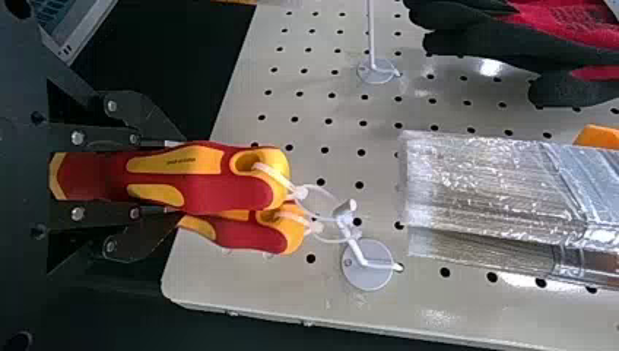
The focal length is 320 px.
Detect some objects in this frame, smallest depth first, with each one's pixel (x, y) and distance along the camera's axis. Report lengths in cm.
- clear plastic package: [535, 208]; 10.9 cm
- black and red glove: [573, 46]; 19.4 cm
- white metal display hook: [375, 70]; 29.0 cm

